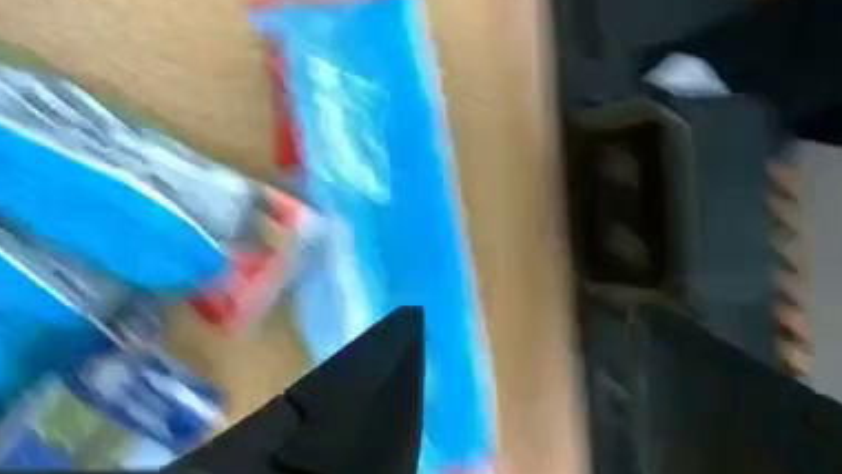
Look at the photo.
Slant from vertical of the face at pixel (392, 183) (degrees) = 85
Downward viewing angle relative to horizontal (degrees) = 77
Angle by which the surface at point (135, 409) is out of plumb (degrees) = 69
